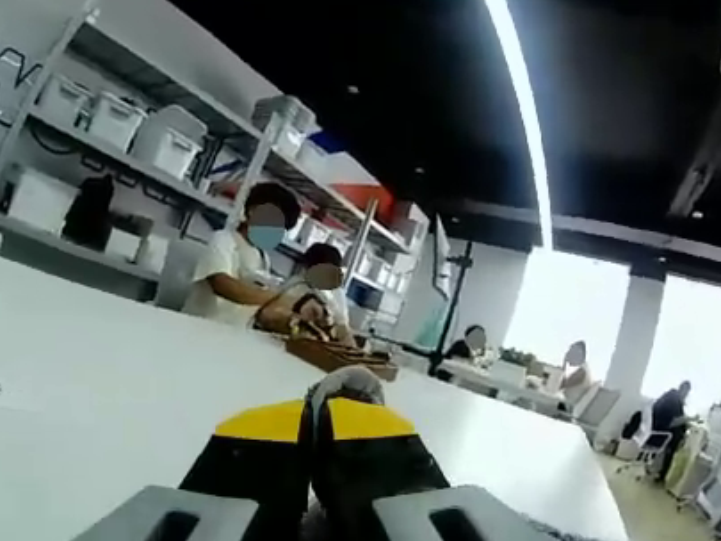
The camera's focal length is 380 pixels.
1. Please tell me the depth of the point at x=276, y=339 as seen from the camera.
Depth: 1278mm.
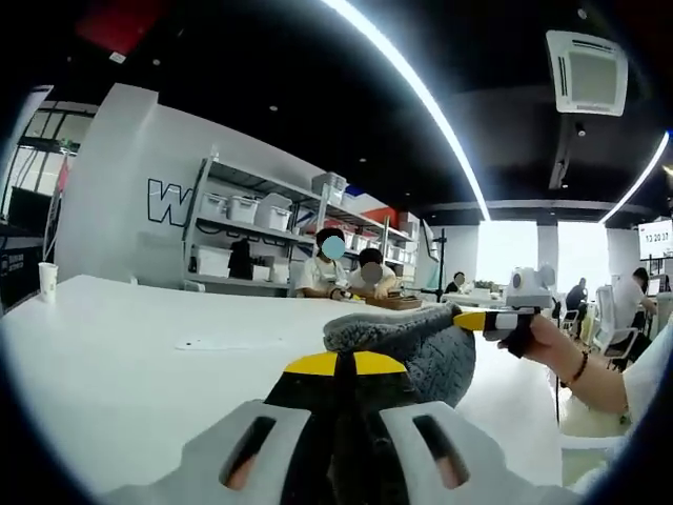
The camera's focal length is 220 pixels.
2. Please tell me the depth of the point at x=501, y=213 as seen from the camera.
Depth: 4291mm.
